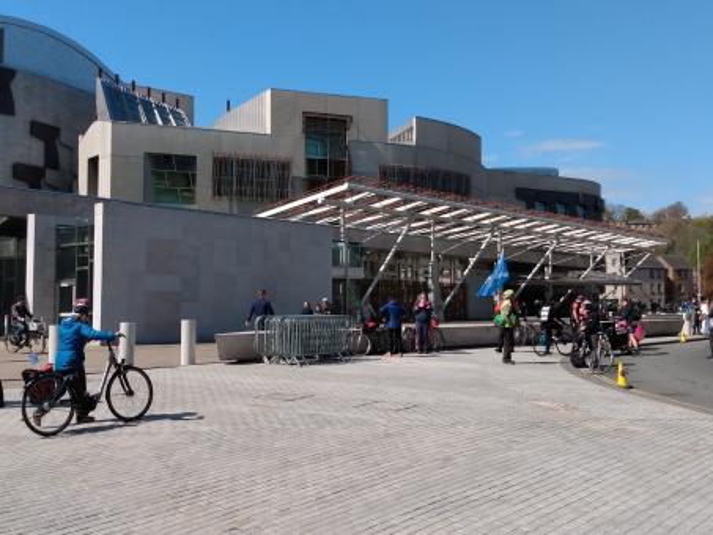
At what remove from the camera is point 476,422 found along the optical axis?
30.8 feet

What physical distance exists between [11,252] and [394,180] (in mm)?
24955

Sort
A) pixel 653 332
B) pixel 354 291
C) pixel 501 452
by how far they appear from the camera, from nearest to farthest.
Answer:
1. pixel 501 452
2. pixel 653 332
3. pixel 354 291

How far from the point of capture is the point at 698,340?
29.5 m

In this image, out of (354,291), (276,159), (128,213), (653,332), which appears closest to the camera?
(128,213)

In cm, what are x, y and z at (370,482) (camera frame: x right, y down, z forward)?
(12, 177, 631)

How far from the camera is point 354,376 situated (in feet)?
48.6

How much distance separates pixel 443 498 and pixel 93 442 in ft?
13.5

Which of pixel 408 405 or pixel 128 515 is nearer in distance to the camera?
pixel 128 515

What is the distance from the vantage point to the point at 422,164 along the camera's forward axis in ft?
171

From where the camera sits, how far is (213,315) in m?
27.1

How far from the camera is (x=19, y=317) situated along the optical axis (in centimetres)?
2106

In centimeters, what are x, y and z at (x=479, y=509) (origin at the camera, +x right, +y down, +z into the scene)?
(89, 175, 556)

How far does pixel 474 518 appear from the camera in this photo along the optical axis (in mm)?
5325

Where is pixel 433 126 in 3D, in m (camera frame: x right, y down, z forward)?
(5.44, -9.93, 54.06)

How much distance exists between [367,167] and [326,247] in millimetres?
19254

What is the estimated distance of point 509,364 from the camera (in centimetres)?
1810

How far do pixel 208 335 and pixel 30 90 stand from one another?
40.6m

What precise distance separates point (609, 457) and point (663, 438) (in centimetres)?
140

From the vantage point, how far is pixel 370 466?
688 cm

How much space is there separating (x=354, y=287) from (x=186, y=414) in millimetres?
29763

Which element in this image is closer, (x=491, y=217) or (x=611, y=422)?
(x=611, y=422)

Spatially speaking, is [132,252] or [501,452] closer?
[501,452]
